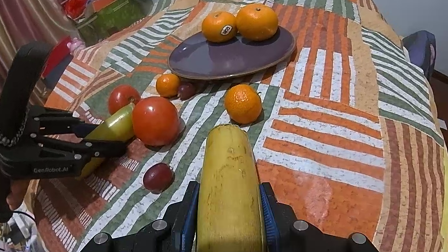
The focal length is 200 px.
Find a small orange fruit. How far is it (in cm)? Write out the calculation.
Location: (243, 103)
Edges: (234, 86), (252, 122)
Size in pixels = √((252 - 234)² + (122 - 86)²) = 40 px
Actual size ≈ 3.8 cm
Depth = focal length · actual size / size in pixels = 200 · 3.8 / 40 = 19.0 cm
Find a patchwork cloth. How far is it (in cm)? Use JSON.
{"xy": [348, 142], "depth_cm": 15.8}
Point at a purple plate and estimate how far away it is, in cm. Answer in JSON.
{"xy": [198, 59], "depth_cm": 28.0}
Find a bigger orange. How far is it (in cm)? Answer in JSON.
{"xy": [257, 19], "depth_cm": 24.7}
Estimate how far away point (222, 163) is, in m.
0.111
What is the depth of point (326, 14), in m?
0.313
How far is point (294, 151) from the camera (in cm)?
16.2
